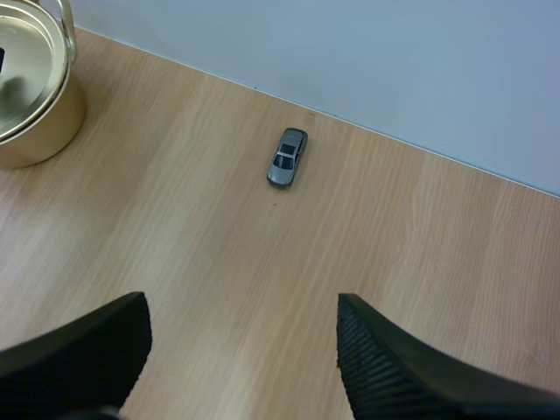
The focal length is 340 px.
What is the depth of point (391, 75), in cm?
29.3
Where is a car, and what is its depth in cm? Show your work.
Location: (292, 144)
Opposite edges: (276, 186), (298, 128)
Apparent span = √((298 − 276)² + (186 − 128)²) = 62 px
True span ≈ 6.6 cm
Depth = focal length × true span / apparent span = 340 × 6.6 / 62 = 36.2 cm
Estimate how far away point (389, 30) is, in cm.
25.3
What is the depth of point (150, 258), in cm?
32.8
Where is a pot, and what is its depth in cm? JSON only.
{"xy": [41, 94], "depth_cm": 30.1}
